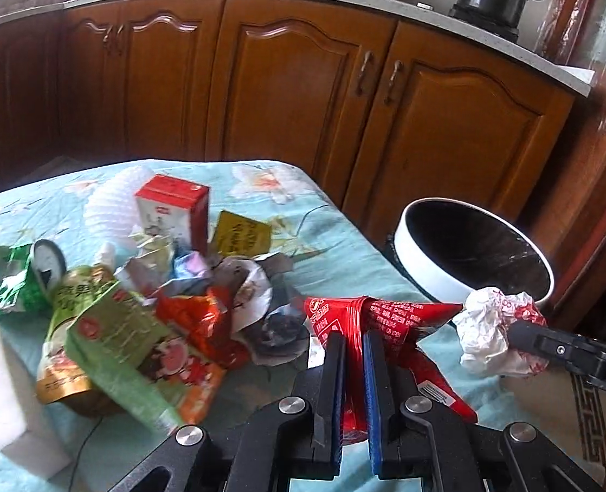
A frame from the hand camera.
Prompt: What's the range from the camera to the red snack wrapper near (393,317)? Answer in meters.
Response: 0.128

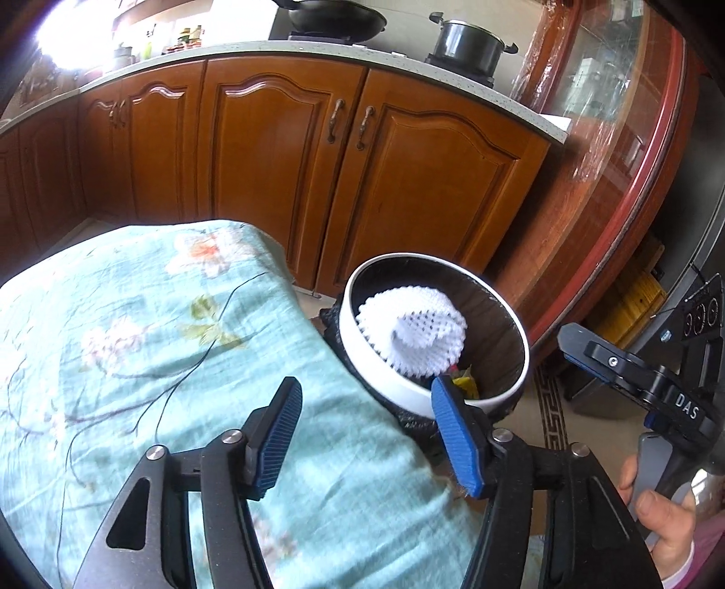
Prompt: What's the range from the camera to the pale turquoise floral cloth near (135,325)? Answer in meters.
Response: 0.172

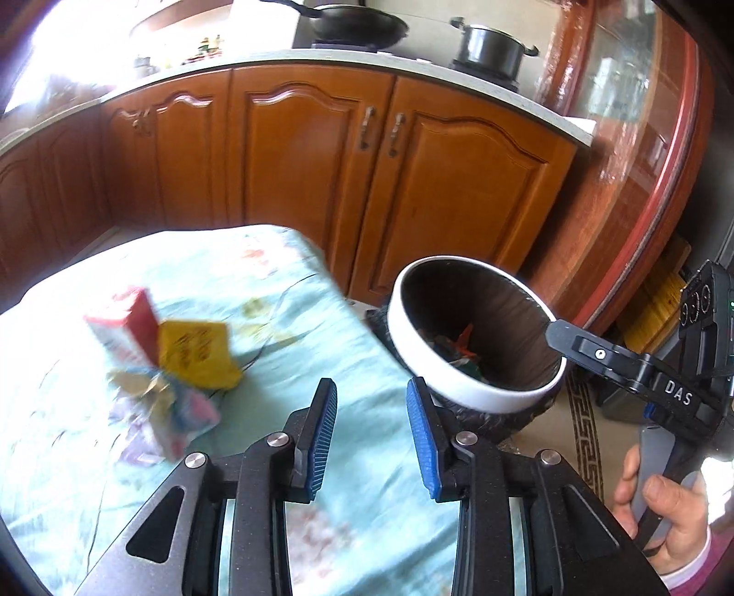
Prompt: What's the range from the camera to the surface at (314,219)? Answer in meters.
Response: 0.753

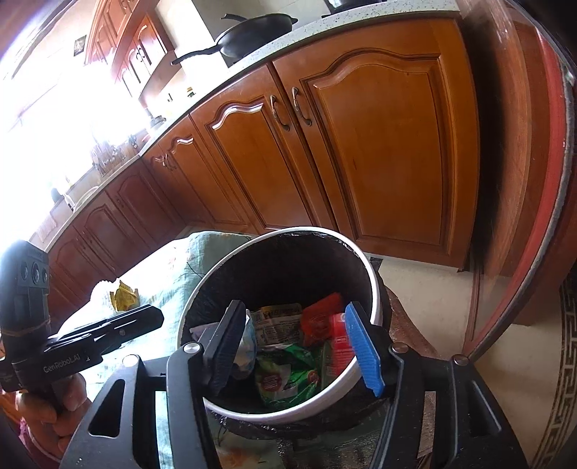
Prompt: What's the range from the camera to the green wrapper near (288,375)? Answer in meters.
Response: 0.213

